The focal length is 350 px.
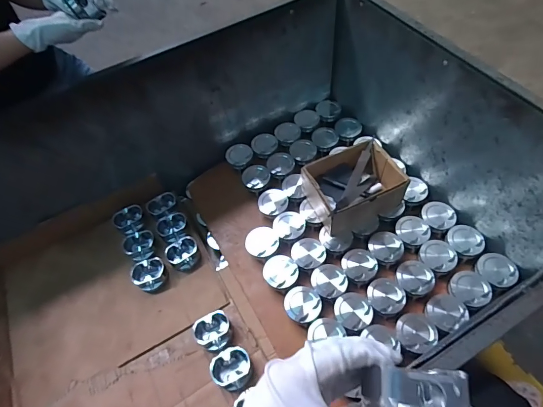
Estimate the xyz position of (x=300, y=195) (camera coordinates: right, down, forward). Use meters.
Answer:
(0.074, -0.021, 0.884)

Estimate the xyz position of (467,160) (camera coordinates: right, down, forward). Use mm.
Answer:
(402, -89, 717)

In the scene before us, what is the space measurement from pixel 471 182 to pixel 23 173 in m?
0.965

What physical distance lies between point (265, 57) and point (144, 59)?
11.06 inches

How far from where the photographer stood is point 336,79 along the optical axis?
0.999 metres

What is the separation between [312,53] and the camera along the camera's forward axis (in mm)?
892

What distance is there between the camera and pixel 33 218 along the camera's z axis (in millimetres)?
853

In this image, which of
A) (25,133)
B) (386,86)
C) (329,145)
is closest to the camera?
(25,133)

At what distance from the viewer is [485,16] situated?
5.451 feet

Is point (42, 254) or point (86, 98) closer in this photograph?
point (86, 98)

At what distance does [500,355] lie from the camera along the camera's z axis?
0.964m

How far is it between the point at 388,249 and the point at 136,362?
590 mm

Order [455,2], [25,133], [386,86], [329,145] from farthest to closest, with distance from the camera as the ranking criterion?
[455,2], [329,145], [386,86], [25,133]

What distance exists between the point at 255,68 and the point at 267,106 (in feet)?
0.439

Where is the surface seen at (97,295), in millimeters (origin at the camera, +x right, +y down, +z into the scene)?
(-411, 217, 829)

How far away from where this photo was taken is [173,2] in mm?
1891

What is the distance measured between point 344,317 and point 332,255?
0.474 ft

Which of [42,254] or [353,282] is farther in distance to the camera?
[42,254]

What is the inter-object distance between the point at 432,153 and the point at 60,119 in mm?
802

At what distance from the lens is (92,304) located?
81.8cm

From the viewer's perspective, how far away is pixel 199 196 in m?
0.956

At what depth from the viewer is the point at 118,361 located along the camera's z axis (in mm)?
740
